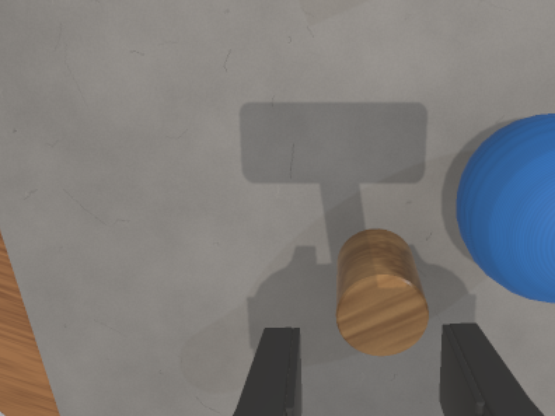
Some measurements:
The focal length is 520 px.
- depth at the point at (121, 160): 0.224 meters
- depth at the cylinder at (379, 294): 0.184 meters
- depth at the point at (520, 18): 0.185 meters
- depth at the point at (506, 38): 0.188 meters
